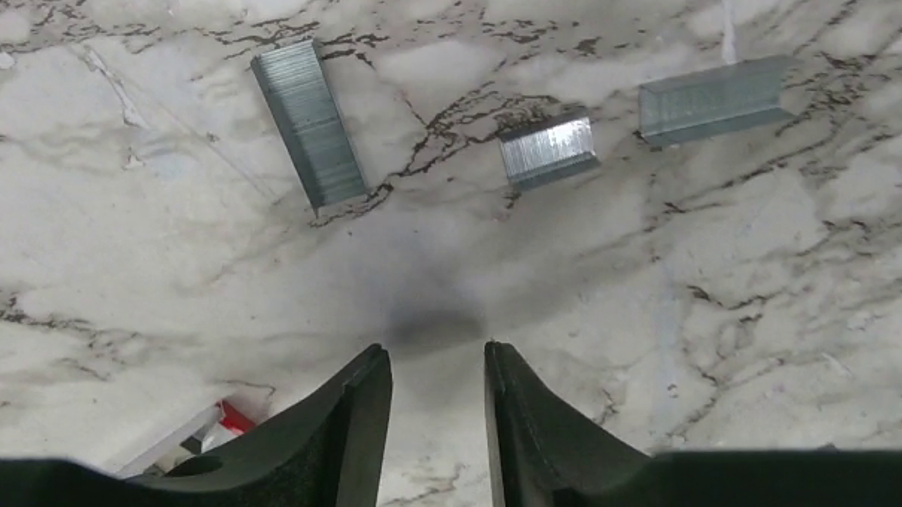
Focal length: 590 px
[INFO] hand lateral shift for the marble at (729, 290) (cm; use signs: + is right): 8.2
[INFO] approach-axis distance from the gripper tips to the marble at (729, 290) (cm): 2.2
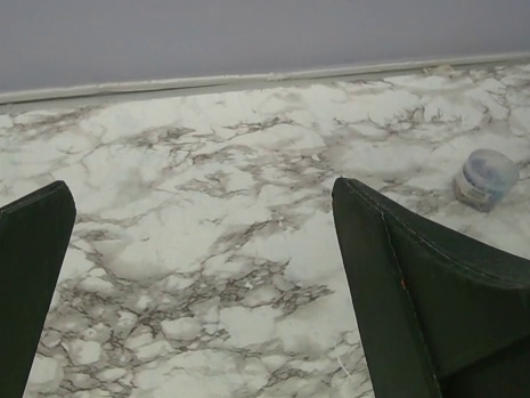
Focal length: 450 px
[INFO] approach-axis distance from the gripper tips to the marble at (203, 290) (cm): 9.5
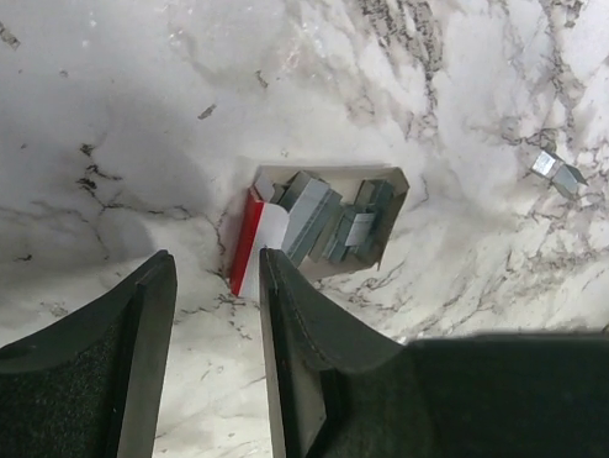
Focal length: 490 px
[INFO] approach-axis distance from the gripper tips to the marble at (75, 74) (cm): 1.7
